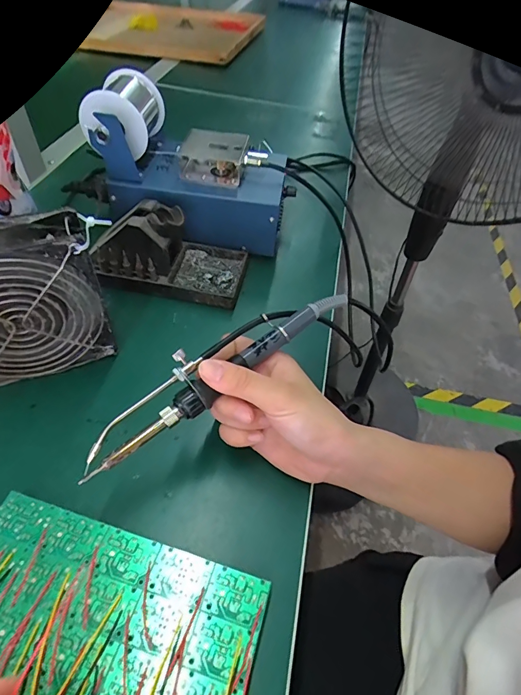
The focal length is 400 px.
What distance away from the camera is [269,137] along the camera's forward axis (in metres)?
0.730

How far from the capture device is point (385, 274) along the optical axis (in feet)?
5.694

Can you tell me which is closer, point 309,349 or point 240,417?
point 240,417

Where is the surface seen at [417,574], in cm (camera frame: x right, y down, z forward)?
(15.6, 22.5, 40.0)

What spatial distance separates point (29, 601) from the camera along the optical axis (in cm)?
22.3

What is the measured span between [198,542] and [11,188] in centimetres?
32.2

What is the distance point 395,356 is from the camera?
1.313m

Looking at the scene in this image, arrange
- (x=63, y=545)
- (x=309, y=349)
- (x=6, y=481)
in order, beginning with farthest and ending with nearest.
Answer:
(x=309, y=349)
(x=6, y=481)
(x=63, y=545)

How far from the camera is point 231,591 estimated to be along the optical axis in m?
0.234

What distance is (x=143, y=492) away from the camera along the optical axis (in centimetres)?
28.1

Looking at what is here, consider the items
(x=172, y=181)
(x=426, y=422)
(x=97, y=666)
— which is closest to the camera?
(x=97, y=666)

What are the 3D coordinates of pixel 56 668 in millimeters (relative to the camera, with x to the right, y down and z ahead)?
(-104, 164, 206)

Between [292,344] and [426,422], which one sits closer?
[292,344]

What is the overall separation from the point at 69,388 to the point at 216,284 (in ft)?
0.561

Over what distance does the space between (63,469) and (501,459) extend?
1.127 feet

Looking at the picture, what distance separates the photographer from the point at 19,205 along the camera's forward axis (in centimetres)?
35.0

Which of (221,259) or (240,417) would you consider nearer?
(240,417)

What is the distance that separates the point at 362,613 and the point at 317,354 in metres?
0.243

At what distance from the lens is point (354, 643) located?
358mm

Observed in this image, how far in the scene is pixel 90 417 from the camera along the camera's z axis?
31.4 cm

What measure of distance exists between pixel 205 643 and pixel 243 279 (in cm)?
31.2

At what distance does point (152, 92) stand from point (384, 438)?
1.362 ft

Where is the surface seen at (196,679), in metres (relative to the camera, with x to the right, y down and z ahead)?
(-0.033, 0.172, 0.208)
